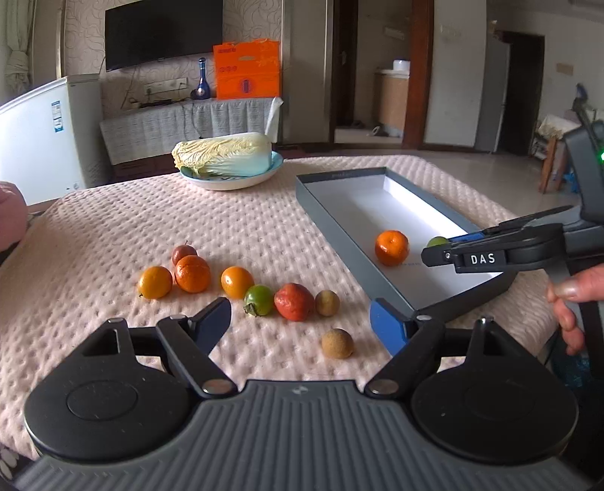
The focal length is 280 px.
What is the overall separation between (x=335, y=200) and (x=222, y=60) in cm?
150.7

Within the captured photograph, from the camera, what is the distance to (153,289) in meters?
0.250

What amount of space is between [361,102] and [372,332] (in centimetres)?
366.7

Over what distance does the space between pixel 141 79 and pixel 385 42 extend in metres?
2.937

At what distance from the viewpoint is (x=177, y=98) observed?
180.5 centimetres

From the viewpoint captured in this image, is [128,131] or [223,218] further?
[128,131]

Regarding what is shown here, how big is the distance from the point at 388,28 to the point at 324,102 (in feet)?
6.525

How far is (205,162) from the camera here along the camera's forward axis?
0.492m

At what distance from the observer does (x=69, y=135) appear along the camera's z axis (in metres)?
1.173

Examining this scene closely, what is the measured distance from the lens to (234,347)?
8.66 inches

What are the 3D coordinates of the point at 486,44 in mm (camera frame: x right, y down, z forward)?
(2017, -2091, 2010)

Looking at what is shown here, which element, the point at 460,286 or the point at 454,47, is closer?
the point at 460,286

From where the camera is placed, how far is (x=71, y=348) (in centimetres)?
18.9

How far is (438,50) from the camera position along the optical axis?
2.010 m

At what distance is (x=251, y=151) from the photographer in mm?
487

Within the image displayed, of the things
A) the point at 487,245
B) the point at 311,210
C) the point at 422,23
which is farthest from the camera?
the point at 422,23

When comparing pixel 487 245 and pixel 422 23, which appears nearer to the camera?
pixel 487 245

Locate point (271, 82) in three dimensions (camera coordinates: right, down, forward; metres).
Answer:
(-0.188, -0.965, 1.569)

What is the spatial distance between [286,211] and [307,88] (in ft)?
6.383

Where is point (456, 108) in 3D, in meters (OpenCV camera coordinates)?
(1.629, -1.343, 2.411)

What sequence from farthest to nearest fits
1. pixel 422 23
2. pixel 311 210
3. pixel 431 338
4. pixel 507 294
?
pixel 422 23 > pixel 311 210 > pixel 507 294 > pixel 431 338

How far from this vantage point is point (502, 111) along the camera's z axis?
2.564m

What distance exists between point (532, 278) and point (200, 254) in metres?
0.431
